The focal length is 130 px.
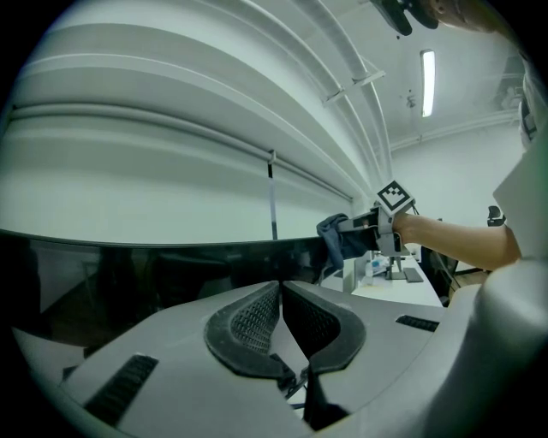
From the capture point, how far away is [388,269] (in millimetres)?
967

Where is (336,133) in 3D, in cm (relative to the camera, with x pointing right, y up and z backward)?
(57.3, 82.7, -105.5)

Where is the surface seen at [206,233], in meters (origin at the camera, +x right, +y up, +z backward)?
(-0.293, -0.061, -0.497)

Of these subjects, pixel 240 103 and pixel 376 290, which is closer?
pixel 240 103

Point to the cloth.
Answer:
(335,244)

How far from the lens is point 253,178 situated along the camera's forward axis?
0.719 meters

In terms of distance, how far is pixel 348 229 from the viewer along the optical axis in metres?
0.293

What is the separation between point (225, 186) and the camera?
1.951ft

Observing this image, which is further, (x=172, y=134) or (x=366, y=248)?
(x=172, y=134)

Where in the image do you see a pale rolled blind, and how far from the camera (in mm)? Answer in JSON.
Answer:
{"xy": [171, 172], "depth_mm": 427}

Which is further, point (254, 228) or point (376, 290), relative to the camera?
point (376, 290)

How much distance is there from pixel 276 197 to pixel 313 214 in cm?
44.0

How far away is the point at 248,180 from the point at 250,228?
0.876 ft

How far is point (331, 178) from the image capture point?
1287mm

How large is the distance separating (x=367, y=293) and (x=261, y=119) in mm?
1313

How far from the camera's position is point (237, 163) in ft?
2.175

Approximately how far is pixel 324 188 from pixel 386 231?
124.1 cm

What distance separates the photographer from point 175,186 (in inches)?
17.15

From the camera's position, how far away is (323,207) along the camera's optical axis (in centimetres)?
125.0
